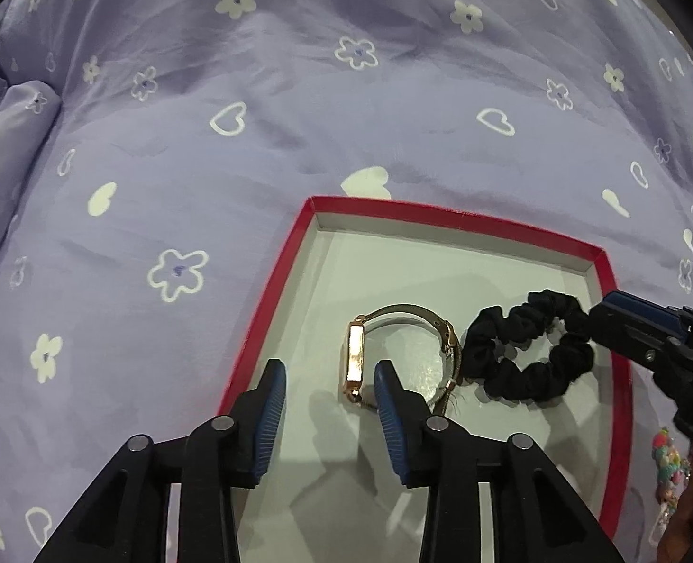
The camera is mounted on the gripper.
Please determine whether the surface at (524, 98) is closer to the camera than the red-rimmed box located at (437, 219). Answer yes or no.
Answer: No.
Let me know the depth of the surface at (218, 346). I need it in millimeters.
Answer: 145 mm.
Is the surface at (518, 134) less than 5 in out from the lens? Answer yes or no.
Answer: No.
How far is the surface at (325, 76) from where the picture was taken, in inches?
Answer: 8.6 in.
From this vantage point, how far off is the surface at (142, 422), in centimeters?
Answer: 11.9 cm.
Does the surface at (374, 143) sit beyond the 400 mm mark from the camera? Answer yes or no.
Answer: No.
